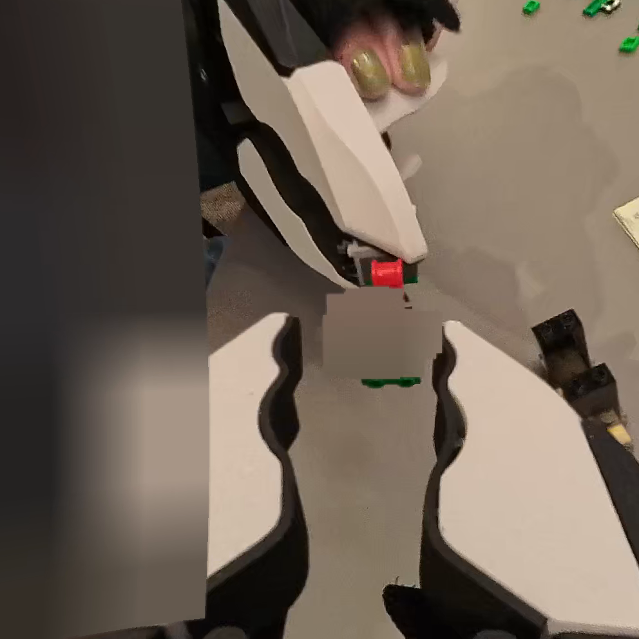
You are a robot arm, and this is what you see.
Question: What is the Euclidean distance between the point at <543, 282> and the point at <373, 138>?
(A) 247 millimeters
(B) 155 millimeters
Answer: (B)

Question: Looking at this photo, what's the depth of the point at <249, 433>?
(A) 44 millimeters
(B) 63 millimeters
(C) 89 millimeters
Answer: (C)

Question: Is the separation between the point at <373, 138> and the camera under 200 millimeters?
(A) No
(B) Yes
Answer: (B)

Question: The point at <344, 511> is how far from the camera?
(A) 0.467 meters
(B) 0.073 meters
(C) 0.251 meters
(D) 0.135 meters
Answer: (C)

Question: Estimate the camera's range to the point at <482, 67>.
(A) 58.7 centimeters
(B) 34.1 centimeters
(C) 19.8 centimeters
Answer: (B)

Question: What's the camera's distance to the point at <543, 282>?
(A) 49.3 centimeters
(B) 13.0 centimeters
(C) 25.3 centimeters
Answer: (C)

